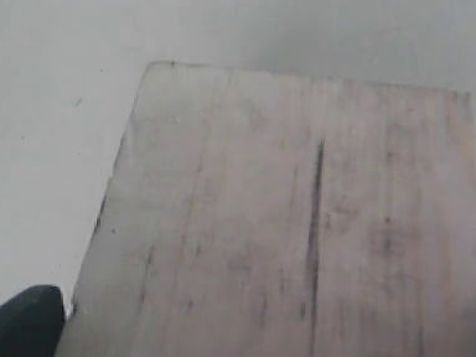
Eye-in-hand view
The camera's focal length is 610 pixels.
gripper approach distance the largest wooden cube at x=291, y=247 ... 0.6 cm.
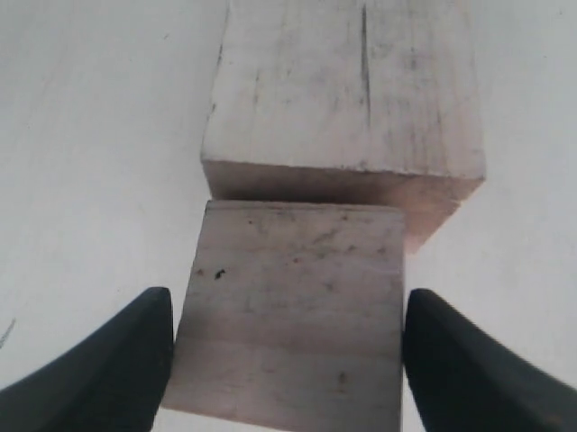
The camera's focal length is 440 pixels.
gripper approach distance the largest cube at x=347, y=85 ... 3.0 cm.
